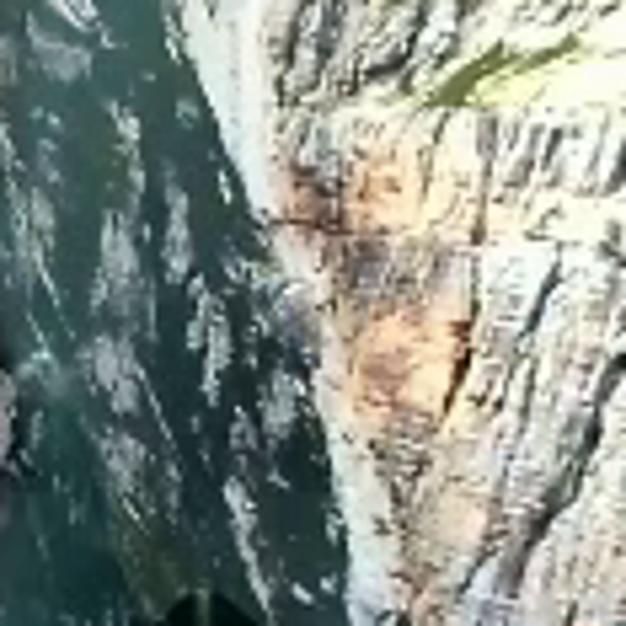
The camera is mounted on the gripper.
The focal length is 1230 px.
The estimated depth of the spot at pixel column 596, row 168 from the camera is 36cm.
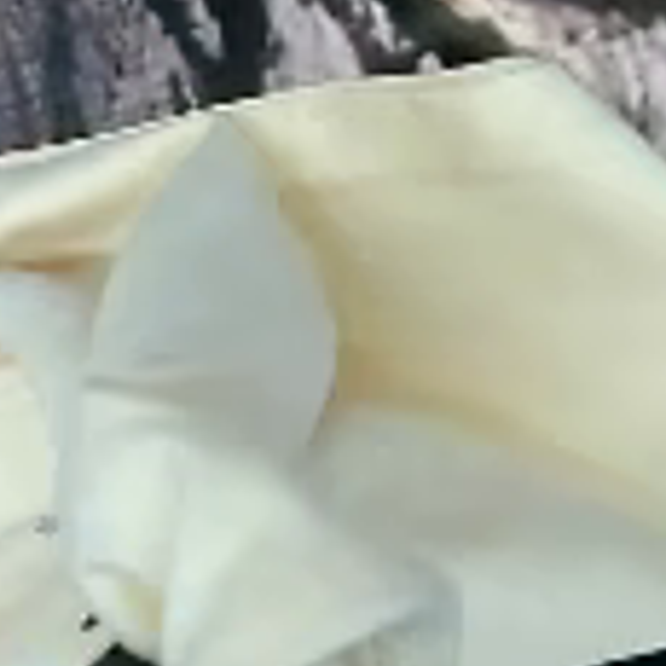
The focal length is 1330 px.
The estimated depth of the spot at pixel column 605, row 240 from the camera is 21cm.
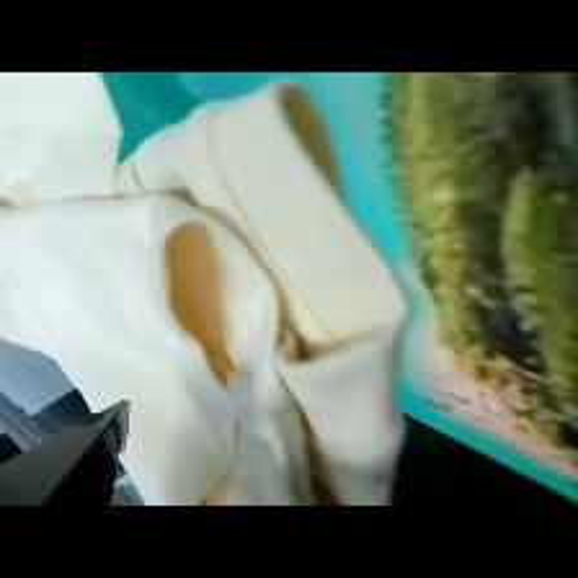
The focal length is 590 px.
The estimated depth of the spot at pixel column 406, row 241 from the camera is 15cm.
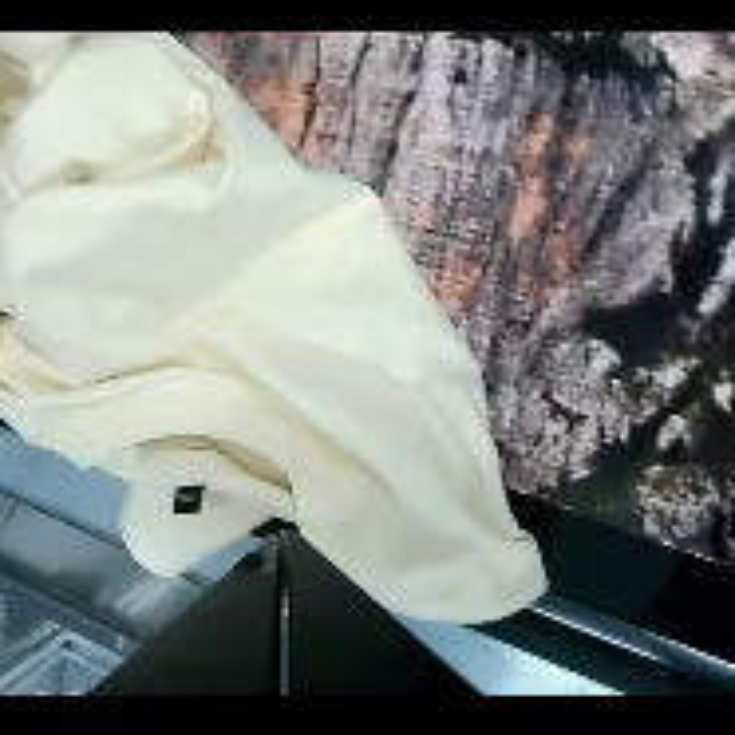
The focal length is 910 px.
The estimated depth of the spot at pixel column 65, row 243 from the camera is 34cm.
